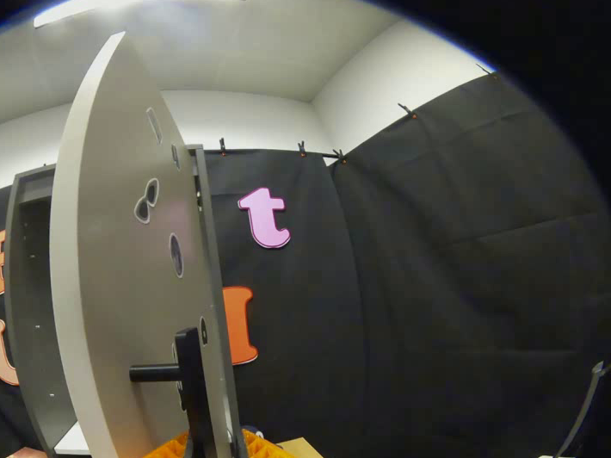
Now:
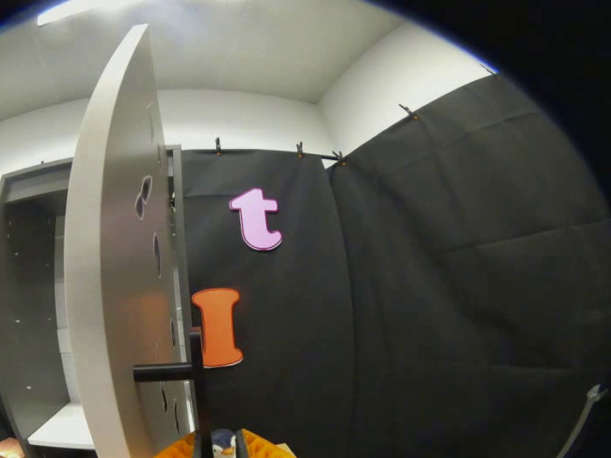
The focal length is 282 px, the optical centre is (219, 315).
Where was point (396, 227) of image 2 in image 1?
[400, 222]
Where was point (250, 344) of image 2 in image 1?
[265, 341]
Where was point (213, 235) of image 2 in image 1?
[224, 234]
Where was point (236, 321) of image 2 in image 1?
[249, 318]
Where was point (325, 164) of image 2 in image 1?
[327, 162]
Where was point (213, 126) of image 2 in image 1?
[216, 126]
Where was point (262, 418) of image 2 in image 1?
[277, 414]
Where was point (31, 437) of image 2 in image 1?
[58, 446]
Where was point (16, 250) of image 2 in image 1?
[32, 253]
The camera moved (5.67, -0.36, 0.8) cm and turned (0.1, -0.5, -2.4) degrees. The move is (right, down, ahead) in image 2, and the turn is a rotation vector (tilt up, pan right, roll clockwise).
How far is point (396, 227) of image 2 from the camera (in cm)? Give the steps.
Same point in image 1: (400, 222)
Lens distortion: too large to triangulate
Depth ≈ 79.0 cm
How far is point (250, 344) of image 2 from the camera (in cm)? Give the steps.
Same point in image 1: (265, 341)
Lens distortion: small
Corrected for the turn = (265, 341) rotated by (-0.1, 0.5, 2.4) degrees = (266, 343)
Disparity in x = 266 - 250 = 16 px
Pixels from centre = 266 - 219 = 47 px
Depth = (focal length · move right - pixels from centre · move ahead) / disparity = (282 · 5.67 - 47 · 0.8) / 16 = (1598.94 - 37.6) / 16 = 1561.34 / 16 = 97.6 cm
